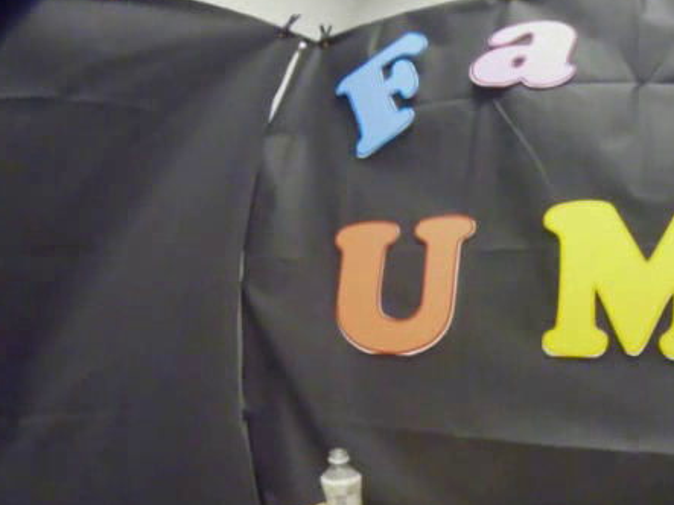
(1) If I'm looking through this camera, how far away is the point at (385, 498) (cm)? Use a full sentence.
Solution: The distance between the lens and the point at (385, 498) is 86.8 cm.
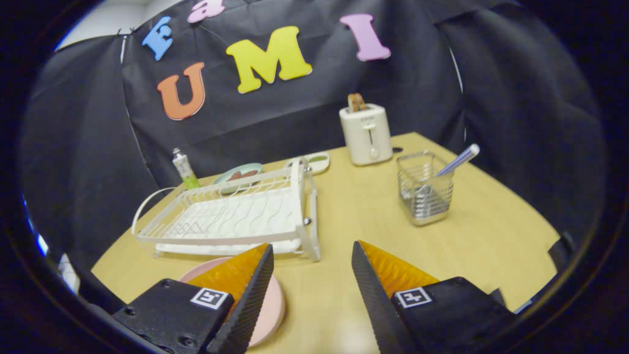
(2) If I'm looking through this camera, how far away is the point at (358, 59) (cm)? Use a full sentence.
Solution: The distance between the lens and the point at (358, 59) is 68.6 cm.
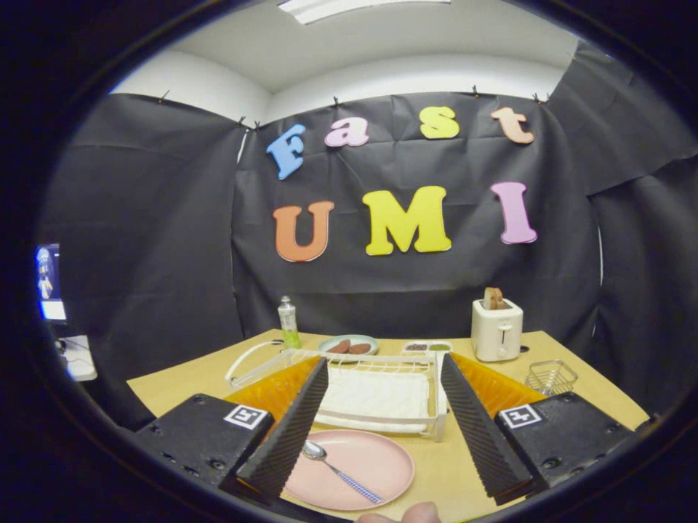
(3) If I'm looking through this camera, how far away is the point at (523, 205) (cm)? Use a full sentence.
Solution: The distance between the lens and the point at (523, 205) is 74.4 cm.
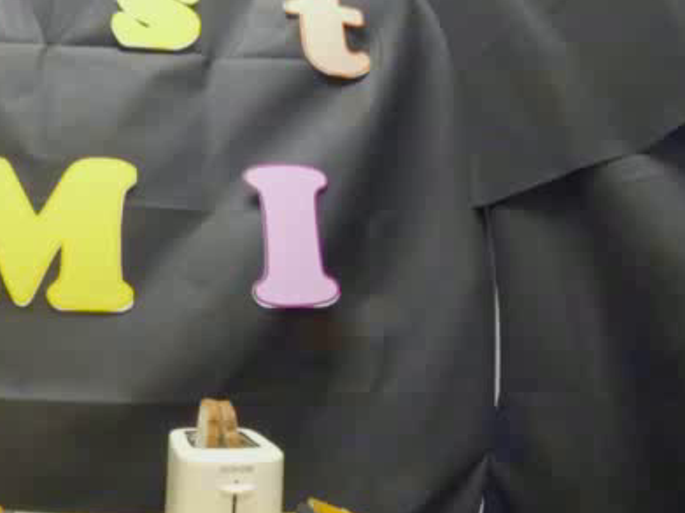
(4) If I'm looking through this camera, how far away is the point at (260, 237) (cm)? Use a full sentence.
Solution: The distance between the lens and the point at (260, 237) is 99.6 cm.
